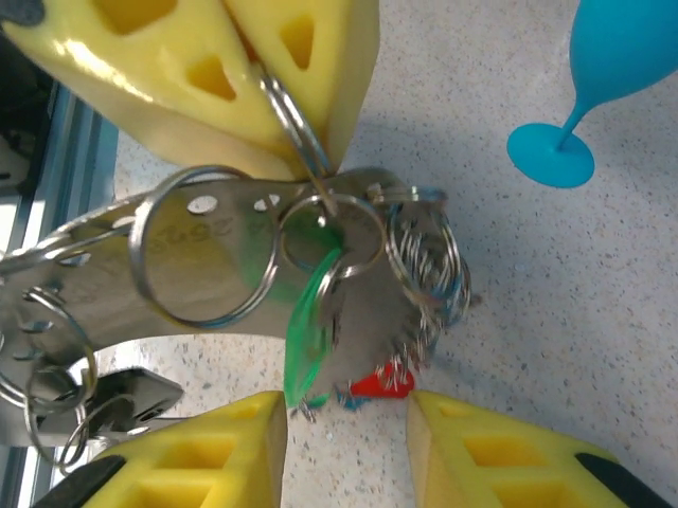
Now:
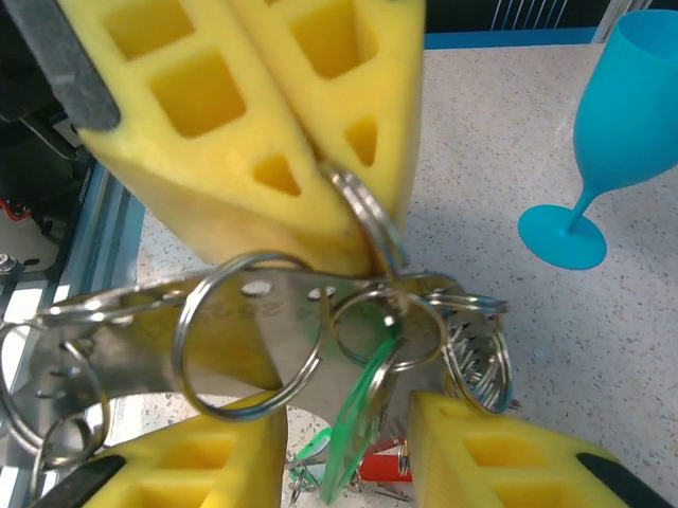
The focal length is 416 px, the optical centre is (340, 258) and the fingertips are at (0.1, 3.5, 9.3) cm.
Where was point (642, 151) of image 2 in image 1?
[640, 55]
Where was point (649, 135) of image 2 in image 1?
[650, 36]
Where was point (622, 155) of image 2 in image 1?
[618, 60]
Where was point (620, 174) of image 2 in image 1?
[615, 83]
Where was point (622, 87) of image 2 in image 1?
out of view
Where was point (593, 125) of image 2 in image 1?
[592, 27]
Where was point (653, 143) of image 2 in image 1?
[652, 45]
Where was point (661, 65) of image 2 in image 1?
out of view
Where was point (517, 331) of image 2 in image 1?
[500, 247]
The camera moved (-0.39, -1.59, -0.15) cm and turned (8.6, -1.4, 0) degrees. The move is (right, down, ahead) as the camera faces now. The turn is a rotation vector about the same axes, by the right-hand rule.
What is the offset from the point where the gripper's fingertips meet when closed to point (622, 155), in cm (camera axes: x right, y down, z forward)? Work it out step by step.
Match in image 1: (618, 60)
Lens distortion: small
With the camera's turn undone = (618, 60) rotated by (-8.6, 1.4, 0) degrees = (616, 129)
Parallax in y = 129 - 155 = -26 px
Pixels from centre = 129 - 258 = -129 px
Depth = (focal length * move down - pixels from centre * move ahead) / parallax = (416 * (-1.59) - (-129) * (-0.15)) / (-26) = (-661.44 - 19.35) / (-26) = -680.79 / (-26) = 26.2 cm
Right of the camera ≈ 18.0 cm
Down from the camera ≈ -6.6 cm
From the fingertips = (right, down, depth) - fingertips = (18.0, -6.6, 26.2) - (0.1, 3.5, 9.3) = (17.9, -10.1, 16.9) cm
Between the fingers? no
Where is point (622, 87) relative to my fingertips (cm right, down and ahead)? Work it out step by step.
Match in image 1: out of view, so can't triangulate
Depth by eye ≈ 23.6 cm
Right of the camera ≈ 16.2 cm
Down from the camera ≈ -9.8 cm
From the fingertips = (right, down, depth) - fingertips = (16.2, -9.8, 23.6) - (0.1, 3.5, 9.3) = (16.1, -13.3, 14.3) cm
Between the fingers? no
